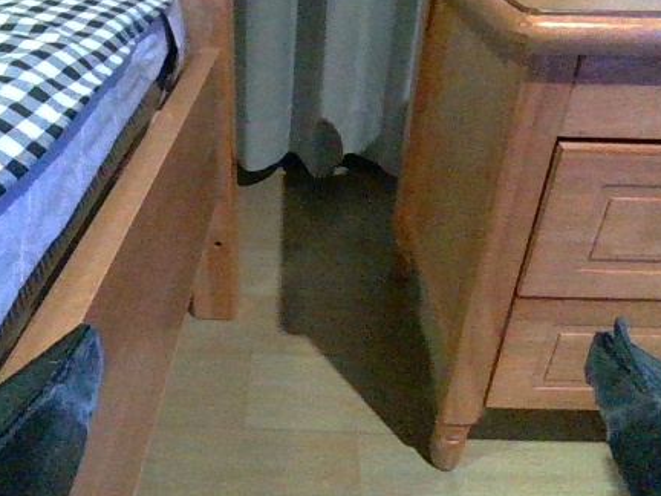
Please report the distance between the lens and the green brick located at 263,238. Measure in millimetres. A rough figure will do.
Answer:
I can't answer that: there isn't a green brick in the photo.
How far away from the viewer does the nightstand located at 487,137 sit? Measure in millimetres. A rough figure will do.
Answer:
about 495 mm
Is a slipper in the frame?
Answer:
no
What is the depth value of the surface at 103,121? Measure in millimetres. A rough figure will do.
Answer:
about 343 mm
